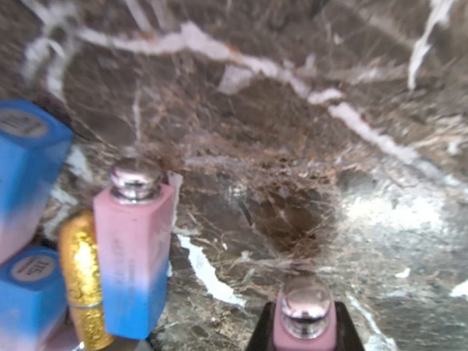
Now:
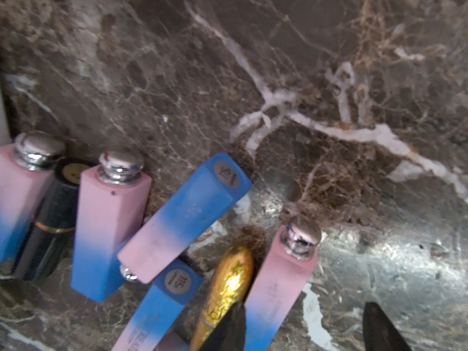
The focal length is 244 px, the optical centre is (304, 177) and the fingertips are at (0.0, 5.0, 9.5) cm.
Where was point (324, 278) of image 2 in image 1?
[200, 227]
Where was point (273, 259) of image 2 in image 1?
[103, 212]
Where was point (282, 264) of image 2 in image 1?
[114, 216]
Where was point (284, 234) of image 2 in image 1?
[111, 181]
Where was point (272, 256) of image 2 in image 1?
[100, 209]
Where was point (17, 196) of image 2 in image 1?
out of view
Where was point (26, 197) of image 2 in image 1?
out of view
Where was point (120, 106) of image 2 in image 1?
out of view
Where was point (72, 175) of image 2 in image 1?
out of view
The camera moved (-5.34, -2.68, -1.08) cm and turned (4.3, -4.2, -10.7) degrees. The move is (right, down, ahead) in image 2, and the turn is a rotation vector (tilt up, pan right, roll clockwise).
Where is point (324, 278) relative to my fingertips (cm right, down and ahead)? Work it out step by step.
Match in image 1: (200, 227)
Lens distortion: small
Without the rotation = (200, 227) rotated by (-4.3, 4.2, 10.7) degrees = (210, 226)
Disparity in x = 210 - 324 = -114 px
Pixels from centre = 210 - 304 = -94 px
Depth = (focal length * move right - pixels from centre * move ahead) / disparity = (244 * (-5.34) - (-94) * (-1.08)) / (-114) = (-1302.96 - 101.52) / (-114) = -1404.48 / (-114) = 12.3 cm
Right of the camera ~ 1.0 cm
Down from the camera ~ 4.8 cm
From the fingertips = (right, down, depth) - fingertips = (1.0, 4.8, 12.3) - (0.0, 5.0, 9.5) = (1.0, -0.2, 2.8) cm
Would the fingertips close on that exact spot? no
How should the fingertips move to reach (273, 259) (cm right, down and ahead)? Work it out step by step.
Match in image 1: (103, 212)
Lens distortion: small
Without the rotation = (103, 212) rotated by (-4.3, 4.2, 10.7) degrees = (126, 194)
Disparity in x = 126 - 273 = -147 px
Pixels from centre = 126 - 304 = -178 px
Depth = (focal length * move right - pixels from centre * move ahead) / disparity = (244 * (-5.34) - (-178) * (-1.08)) / (-147) = (-1302.96 - 192.24) / (-147) = -1495.2 / (-147) = 10.2 cm
Right of the camera ~ -1.3 cm
Down from the camera ~ 3.2 cm
From the fingertips = (right, down, depth) - fingertips = (-1.3, 3.2, 10.2) - (0.0, 5.0, 9.5) = (-1.3, -1.8, 0.7) cm
Would the fingertips close on that exact spot? maybe
